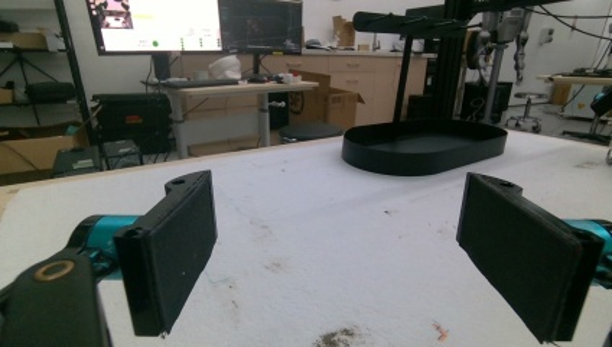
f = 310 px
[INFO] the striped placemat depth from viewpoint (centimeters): not found
